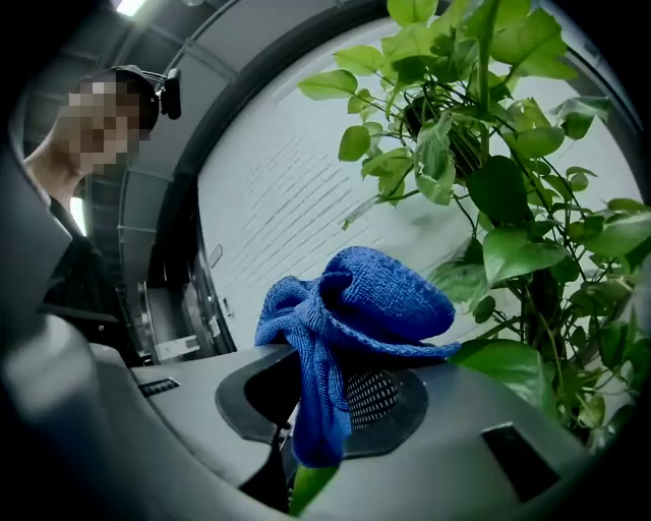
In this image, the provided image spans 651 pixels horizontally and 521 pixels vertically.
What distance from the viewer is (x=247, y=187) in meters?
1.06

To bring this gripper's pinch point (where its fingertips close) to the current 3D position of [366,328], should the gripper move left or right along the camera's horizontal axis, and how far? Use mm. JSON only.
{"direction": "right", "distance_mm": 29}

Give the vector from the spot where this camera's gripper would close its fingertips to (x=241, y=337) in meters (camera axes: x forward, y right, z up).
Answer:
(0.943, -0.662, -0.559)

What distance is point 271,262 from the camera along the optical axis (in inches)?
35.97

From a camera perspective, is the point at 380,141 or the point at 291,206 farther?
the point at 291,206

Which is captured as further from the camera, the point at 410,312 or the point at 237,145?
the point at 237,145

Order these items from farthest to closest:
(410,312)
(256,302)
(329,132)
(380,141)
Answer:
(256,302)
(329,132)
(380,141)
(410,312)

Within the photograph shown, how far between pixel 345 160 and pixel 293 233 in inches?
20.81

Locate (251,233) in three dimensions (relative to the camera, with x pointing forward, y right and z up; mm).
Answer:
(1004, -521, 183)

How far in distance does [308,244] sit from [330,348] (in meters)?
0.73

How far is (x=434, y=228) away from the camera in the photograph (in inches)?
21.00

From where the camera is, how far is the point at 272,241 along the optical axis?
0.92m

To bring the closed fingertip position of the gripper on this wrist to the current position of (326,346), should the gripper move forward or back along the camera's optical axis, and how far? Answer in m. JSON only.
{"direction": "back", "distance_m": 0.025}

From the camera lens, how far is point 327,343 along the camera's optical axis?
8.2 cm

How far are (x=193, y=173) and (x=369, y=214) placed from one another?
255.6 cm

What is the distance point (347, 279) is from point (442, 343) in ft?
2.40

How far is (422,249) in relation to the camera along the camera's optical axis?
0.56 meters

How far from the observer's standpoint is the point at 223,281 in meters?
1.16

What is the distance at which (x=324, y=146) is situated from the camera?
0.77 meters

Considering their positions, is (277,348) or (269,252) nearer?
(277,348)

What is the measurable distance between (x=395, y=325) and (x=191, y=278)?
110.43 inches

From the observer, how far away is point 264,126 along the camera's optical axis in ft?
3.39

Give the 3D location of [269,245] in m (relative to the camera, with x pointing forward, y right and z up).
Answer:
(0.926, -0.359, 0.088)

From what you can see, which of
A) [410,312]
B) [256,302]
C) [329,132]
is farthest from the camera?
[256,302]

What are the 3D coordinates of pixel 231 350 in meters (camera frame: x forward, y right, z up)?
(1.064, -0.799, -0.764)

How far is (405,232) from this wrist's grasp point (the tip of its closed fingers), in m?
0.61

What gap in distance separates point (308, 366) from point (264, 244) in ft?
3.14
